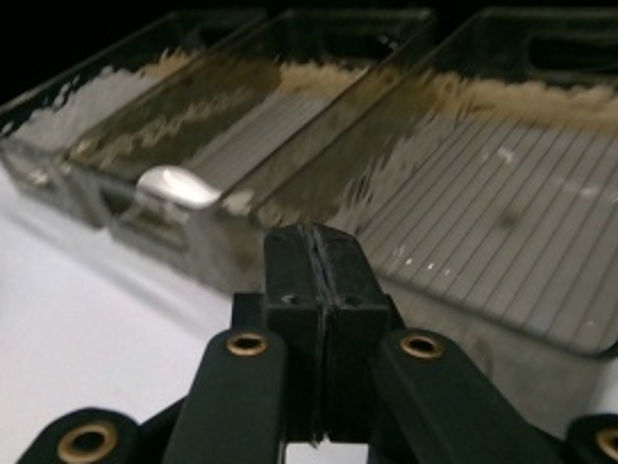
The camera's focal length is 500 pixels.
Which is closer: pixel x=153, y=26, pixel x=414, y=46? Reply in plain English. Pixel x=414, y=46 is closer to the camera.
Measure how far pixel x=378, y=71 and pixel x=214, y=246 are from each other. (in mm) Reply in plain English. Roughly 165 millimeters.
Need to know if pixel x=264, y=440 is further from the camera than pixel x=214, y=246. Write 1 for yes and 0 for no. 0
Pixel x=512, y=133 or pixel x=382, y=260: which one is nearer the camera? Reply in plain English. Pixel x=382, y=260 is the nearer one.
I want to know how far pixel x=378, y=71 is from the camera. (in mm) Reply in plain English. That's 336 millimeters.
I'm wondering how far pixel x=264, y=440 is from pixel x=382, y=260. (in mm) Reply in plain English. Looks like 256 millimeters.
